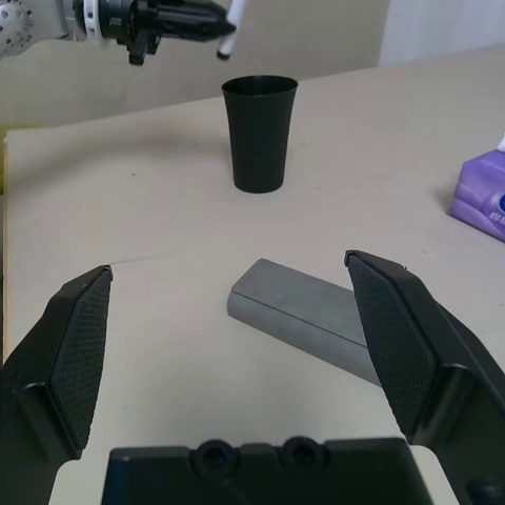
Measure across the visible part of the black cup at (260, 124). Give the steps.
True span ≈ 13.2 cm
Endpoints: (260, 76), (260, 193)
Apparent span = 193 - 76 = 117 px
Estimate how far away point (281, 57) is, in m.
1.18
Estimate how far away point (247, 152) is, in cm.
46.5
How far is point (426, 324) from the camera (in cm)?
8.8
